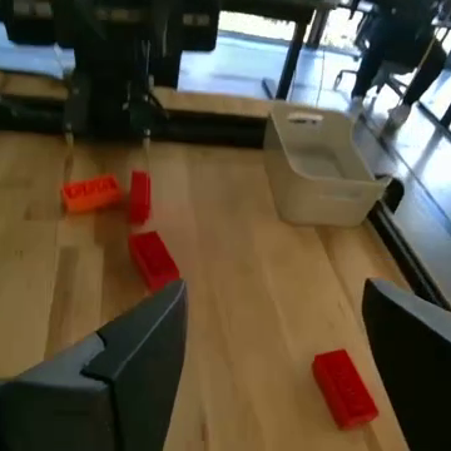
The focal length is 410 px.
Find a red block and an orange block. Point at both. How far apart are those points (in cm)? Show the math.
Red block: pixel (352, 407), depth: about 34.6 cm
Orange block: pixel (88, 194), depth: about 47.0 cm
Offset across the image: about 33.3 cm
Depth offset = 47.0 - 34.6 = 12.4 cm
Distance = sqrt(offset across the image^2 + depth offset^2) = sqrt(33.3^2 + 12.4^2) = 35.5 cm
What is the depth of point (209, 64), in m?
2.95
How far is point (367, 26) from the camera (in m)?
2.70
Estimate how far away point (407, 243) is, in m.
0.55
